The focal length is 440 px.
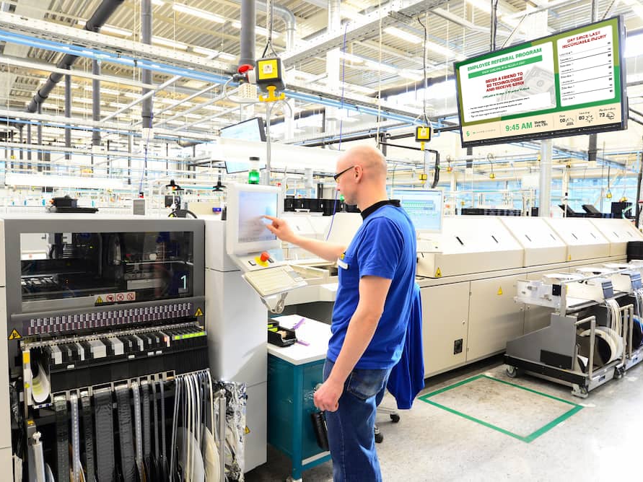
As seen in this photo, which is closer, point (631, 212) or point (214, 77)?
point (214, 77)

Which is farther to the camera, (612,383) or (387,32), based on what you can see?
(387,32)

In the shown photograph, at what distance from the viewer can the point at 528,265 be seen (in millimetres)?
3822

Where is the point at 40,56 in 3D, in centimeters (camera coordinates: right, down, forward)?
(-535, -351, 825)

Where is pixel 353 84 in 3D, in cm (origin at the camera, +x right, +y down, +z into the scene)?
(64, -312, 885)

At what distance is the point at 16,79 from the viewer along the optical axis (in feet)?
30.5

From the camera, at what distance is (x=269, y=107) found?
7.02 feet

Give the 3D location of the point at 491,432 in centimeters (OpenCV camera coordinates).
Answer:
(98, 111, 259)

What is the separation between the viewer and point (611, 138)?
29.9 ft

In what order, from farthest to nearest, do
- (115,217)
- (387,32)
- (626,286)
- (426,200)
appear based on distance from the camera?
(387,32), (626,286), (426,200), (115,217)

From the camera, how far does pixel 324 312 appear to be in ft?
9.59

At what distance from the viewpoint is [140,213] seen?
8.12 feet

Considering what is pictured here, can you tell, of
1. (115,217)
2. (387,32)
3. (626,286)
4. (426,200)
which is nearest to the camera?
(115,217)

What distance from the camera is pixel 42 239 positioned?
1.62m

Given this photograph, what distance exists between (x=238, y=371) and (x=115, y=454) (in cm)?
55

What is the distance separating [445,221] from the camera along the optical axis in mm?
3445

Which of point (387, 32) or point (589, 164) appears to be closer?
point (387, 32)

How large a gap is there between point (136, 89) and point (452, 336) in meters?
9.25

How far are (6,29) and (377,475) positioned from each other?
3.30 meters

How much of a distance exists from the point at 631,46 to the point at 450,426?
23.8ft

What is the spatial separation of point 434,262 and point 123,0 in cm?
448

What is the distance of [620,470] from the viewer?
2.24m

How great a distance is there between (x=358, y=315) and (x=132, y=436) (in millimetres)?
1005
